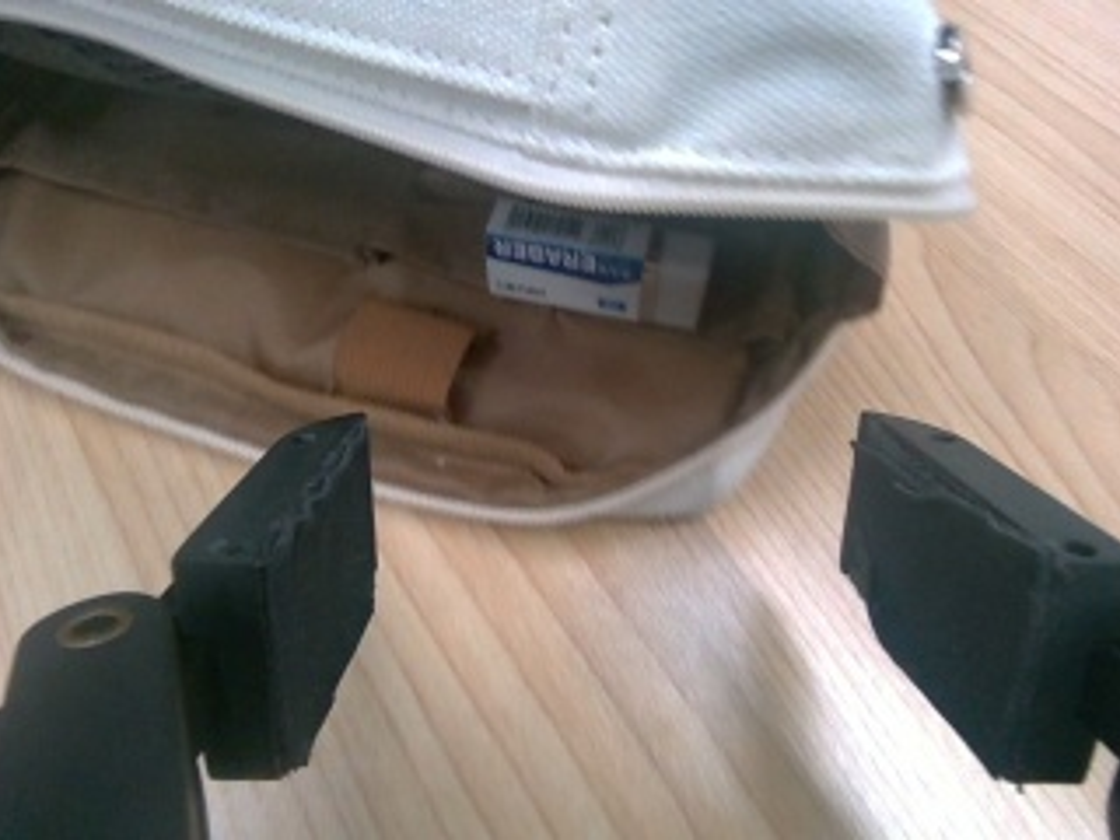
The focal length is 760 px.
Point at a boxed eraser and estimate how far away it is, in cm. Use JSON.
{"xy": [593, 264], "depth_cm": 14.7}
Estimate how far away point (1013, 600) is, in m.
0.071
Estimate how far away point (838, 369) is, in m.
0.158
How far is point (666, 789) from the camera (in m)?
0.126
